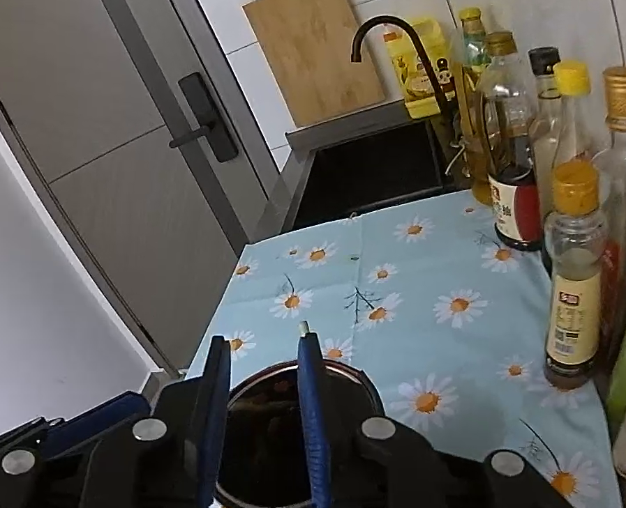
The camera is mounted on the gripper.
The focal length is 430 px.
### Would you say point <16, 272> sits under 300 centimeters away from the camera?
yep

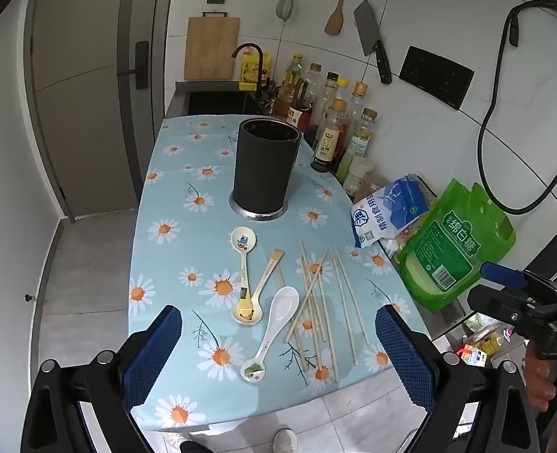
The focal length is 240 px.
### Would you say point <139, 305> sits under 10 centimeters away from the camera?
nope

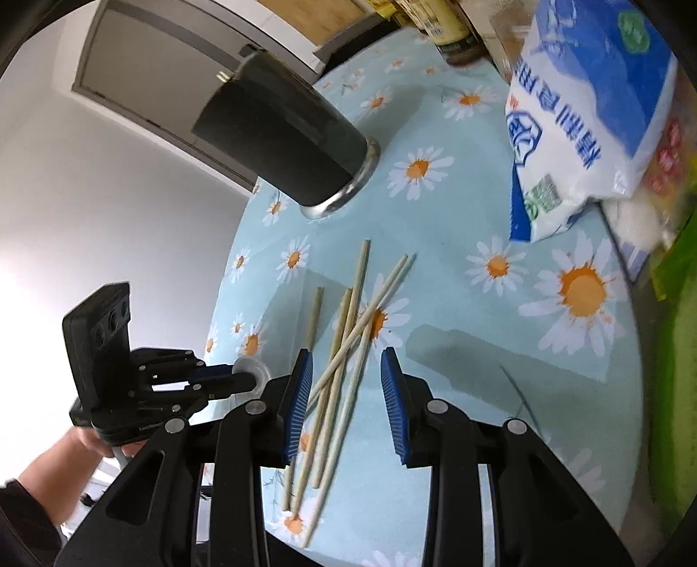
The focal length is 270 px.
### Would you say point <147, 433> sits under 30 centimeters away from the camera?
yep

